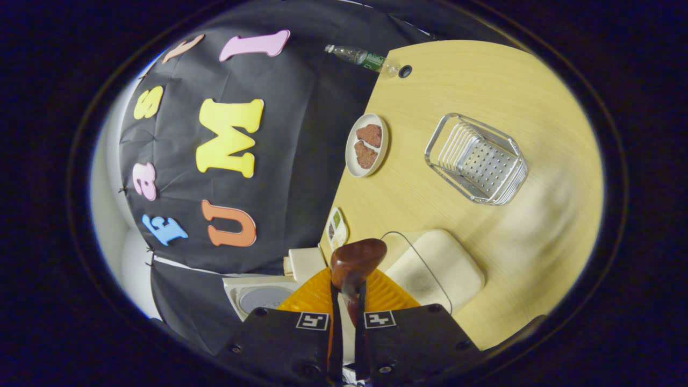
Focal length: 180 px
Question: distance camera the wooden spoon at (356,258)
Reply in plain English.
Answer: Close to 9.2 cm.

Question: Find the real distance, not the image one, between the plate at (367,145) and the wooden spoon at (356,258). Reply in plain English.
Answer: Looks like 45.0 cm.

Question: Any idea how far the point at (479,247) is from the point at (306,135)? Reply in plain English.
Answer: They're about 65.3 cm apart.

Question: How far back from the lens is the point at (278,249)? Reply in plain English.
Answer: Roughly 86.2 cm.

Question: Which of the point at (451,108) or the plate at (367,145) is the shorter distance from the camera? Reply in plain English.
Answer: The point at (451,108), it seems.

